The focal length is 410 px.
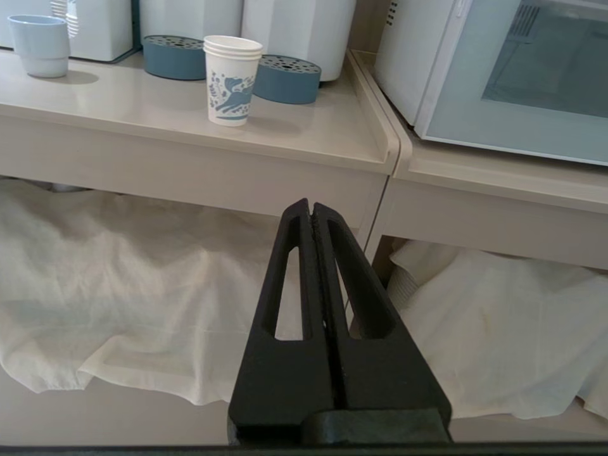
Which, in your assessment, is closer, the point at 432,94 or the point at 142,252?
the point at 432,94

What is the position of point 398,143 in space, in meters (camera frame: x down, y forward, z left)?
(-0.104, 0.521, -0.115)

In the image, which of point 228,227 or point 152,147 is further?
point 228,227

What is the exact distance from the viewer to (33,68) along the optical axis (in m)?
0.574

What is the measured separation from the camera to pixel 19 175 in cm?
54.1

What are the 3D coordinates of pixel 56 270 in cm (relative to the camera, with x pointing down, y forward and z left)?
(8.1, 75.7, 47.2)

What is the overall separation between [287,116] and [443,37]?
0.769ft

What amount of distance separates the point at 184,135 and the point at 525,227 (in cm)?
46.7

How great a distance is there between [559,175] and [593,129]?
7.9 cm

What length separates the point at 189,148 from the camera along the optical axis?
516mm

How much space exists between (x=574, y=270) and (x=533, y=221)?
28.1cm

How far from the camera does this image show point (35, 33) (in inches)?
21.63

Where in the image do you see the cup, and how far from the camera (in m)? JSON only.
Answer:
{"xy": [232, 80], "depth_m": 0.506}

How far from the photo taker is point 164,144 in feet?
1.685

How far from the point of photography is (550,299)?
0.787 metres

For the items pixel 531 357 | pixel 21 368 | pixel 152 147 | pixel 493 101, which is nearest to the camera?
pixel 152 147

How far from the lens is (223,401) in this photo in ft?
2.583

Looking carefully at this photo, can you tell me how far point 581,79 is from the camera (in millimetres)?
572
